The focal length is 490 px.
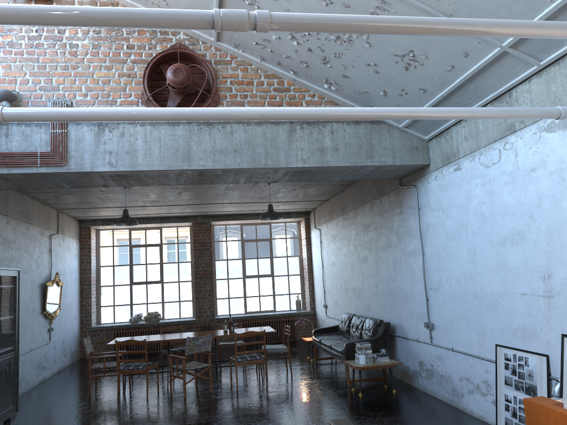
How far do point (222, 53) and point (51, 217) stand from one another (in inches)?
270

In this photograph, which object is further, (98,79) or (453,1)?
(98,79)

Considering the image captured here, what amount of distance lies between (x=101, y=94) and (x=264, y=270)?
9.88 m

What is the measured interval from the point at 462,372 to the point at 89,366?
644 cm

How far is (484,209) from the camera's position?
588cm

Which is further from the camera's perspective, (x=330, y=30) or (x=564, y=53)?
(x=564, y=53)

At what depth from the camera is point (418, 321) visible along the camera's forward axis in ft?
25.6

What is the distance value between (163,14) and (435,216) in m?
5.71

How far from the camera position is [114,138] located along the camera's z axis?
6.53 meters

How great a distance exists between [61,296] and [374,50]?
32.9 feet

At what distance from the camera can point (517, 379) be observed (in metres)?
5.31

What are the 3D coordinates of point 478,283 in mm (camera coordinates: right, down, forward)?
(2414, 880, 6073)

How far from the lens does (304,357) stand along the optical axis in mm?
11564

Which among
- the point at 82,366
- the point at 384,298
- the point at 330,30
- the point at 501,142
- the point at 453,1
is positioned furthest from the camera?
the point at 82,366

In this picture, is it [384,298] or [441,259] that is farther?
[384,298]

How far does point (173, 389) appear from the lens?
8.96m

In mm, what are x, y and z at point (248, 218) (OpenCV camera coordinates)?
(-1075, 178, 15008)

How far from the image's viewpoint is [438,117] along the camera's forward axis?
381 centimetres

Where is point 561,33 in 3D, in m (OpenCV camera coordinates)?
(1.45, -0.93, 2.56)

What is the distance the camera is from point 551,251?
4.78 metres

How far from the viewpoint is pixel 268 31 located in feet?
7.63

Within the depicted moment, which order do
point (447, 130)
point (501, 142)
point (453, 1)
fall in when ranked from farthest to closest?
point (447, 130)
point (501, 142)
point (453, 1)

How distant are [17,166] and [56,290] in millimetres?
6040
